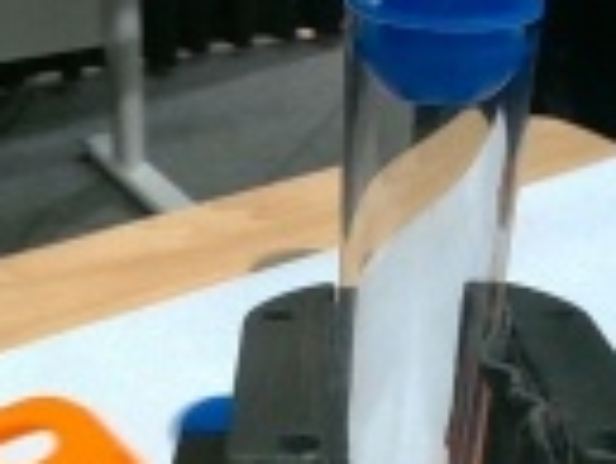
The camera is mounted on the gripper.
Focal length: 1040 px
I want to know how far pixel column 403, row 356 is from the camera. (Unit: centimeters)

7.4cm

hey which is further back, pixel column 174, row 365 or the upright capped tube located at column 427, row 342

Pixel column 174, row 365

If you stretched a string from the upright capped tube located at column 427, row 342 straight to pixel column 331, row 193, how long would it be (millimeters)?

468mm

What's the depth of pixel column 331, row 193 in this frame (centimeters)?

54.1cm

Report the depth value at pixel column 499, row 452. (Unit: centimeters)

8.5cm

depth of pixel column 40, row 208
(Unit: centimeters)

181.1cm

